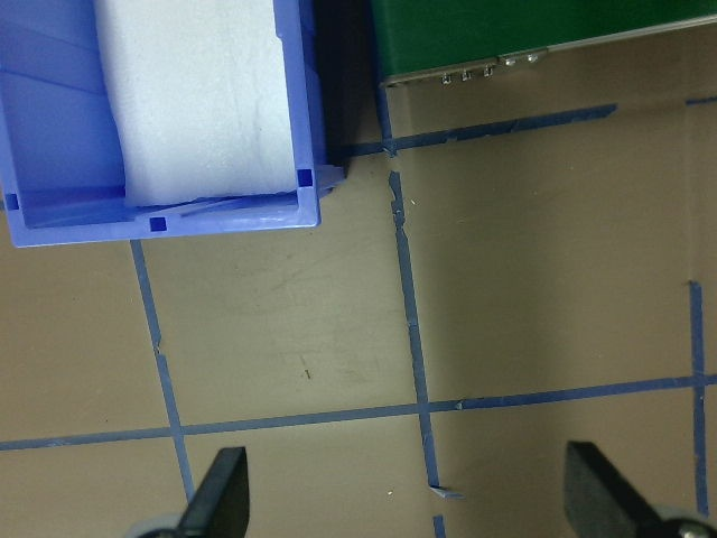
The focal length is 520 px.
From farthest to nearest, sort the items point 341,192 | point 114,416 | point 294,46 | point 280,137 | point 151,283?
point 114,416 > point 151,283 > point 341,192 > point 280,137 > point 294,46

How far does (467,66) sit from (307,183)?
0.138 meters

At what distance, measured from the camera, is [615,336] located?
1.467 feet

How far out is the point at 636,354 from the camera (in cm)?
44.9

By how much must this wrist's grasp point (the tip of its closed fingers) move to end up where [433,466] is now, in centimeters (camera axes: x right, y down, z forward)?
(5.4, 12.5, 32.5)

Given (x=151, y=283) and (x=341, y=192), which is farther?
(x=151, y=283)

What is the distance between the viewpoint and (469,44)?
13.53 inches

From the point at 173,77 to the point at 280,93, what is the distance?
84 mm

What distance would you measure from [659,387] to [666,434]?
0.046 metres

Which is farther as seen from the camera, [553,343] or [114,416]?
[114,416]

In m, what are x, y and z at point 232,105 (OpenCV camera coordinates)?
(-0.099, -0.127, 0.401)

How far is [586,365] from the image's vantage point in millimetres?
455

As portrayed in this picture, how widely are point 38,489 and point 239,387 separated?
246 millimetres

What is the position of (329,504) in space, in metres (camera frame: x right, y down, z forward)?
(-0.030, 0.226, 0.503)

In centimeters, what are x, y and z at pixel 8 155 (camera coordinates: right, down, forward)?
(-21.7, -7.1, 31.8)

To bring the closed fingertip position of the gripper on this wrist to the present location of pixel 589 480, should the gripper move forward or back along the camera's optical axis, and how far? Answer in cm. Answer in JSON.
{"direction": "back", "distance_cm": 3.2}

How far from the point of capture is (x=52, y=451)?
516 mm

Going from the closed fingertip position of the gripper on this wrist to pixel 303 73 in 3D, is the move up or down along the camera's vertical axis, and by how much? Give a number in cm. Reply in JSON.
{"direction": "up", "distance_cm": 17.1}

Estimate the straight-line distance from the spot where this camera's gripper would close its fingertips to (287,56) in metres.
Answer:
0.233

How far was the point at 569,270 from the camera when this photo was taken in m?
0.439

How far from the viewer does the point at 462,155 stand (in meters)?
0.427

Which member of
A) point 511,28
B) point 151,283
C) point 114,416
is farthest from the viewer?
point 114,416

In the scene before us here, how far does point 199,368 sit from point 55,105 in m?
0.249

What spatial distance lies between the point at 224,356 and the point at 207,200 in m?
0.151

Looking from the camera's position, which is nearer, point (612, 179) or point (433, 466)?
point (612, 179)

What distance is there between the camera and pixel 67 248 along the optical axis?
471 mm

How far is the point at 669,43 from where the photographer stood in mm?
397
